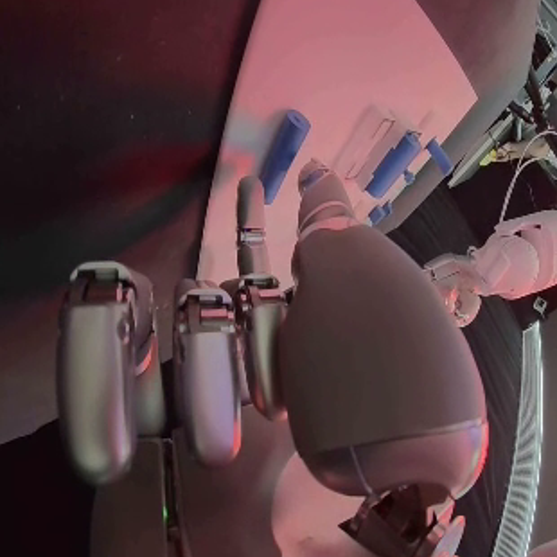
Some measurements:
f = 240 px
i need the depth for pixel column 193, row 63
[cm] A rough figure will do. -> Maybe 7 centimetres.
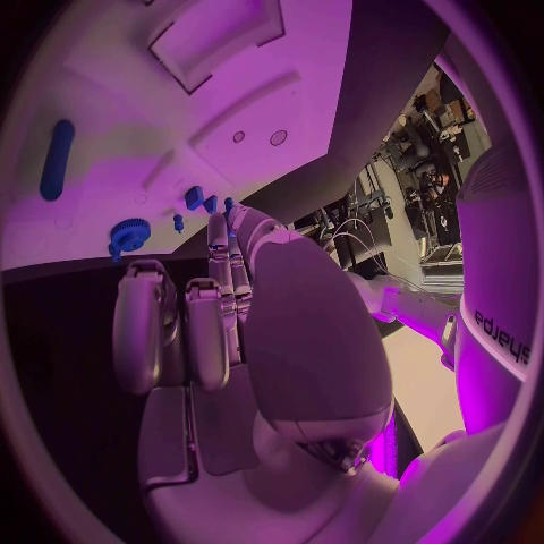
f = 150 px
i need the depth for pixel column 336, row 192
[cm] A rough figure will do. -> Maybe 49 centimetres.
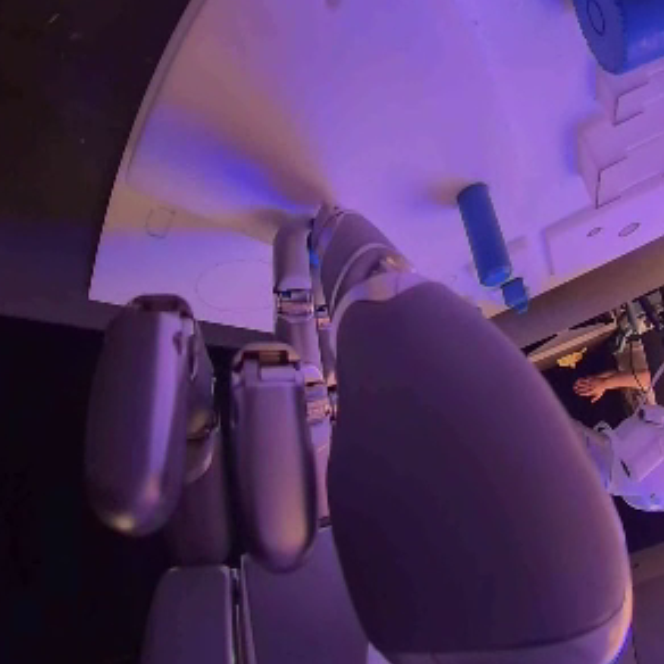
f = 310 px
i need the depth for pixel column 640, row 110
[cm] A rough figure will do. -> Maybe 7 centimetres.
